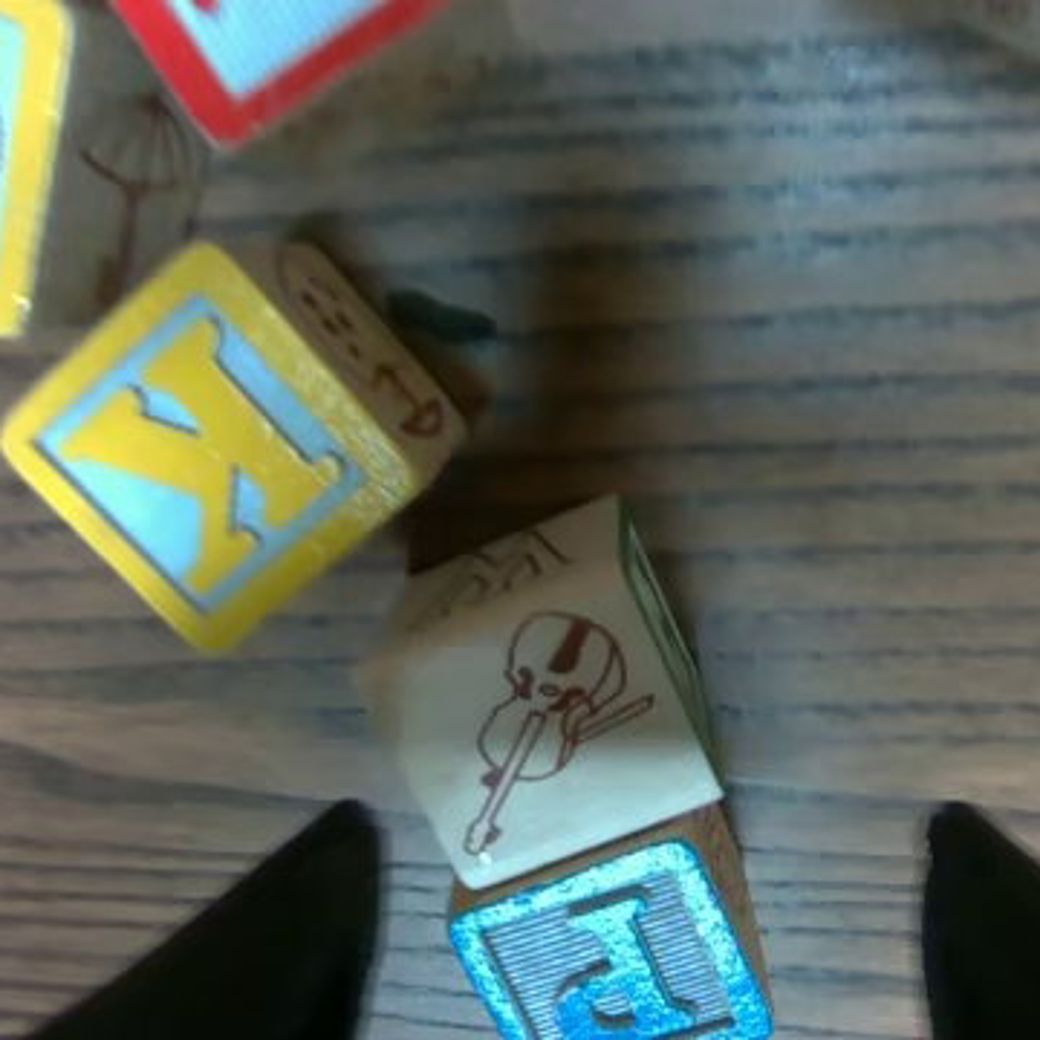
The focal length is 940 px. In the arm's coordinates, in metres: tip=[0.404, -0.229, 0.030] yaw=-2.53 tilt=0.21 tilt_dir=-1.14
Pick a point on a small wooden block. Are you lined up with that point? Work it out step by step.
Small wooden block: pixel (241, 429)
Spot straight below the gripper: (629, 828)
Error right in the picture ≈ -0.037 m
Error up in the picture ≈ 0.043 m
Picture right, in the arm's axes = (cos(yaw), sin(yaw)) = (cos(-2.53), sin(-2.53)) = (-0.819, -0.574)
Picture up, in the arm's axes = (-sin(yaw), cos(yaw)) = (0.574, -0.819)
Move = error right · picture right + error up · picture up = -0.037 · (-0.819, -0.574) + 0.043 · (0.574, -0.819) = (0.055, -0.014) m
New position = tip + move = (0.404, -0.229) + (0.055, -0.014) = (0.459, -0.243) m
Length of the move = √(0.055² + (-0.014)²) = 0.057 m
Lined up (within 0.02 m)? 0.057 ≥ 0.02, so no
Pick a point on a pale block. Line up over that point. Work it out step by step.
Pale block: pixel (530, 680)
Spot straight below the gripper: (629, 828)
Error right in the picture ≈ -0.010 m
Error up in the picture ≈ 0.017 m
Picture right, in the arm's axes = (cos(yaw), sin(yaw)) = (cos(-2.53), sin(-2.53)) = (-0.819, -0.574)
Picture up, in the arm's axes = (-sin(yaw), cos(yaw)) = (0.574, -0.819)
Move = error right · picture right + error up · picture up = -0.010 · (-0.819, -0.574) + 0.017 · (0.574, -0.819) = (0.018, -0.008) m
New position = tip + move = (0.404, -0.229) + (0.018, -0.008) = (0.422, -0.237) m
Length of the move = √(0.018² + (-0.008)²) = 0.01970 m
Lined up before moving (within 0.02 m)? 0.01970 < 0.02, so yes
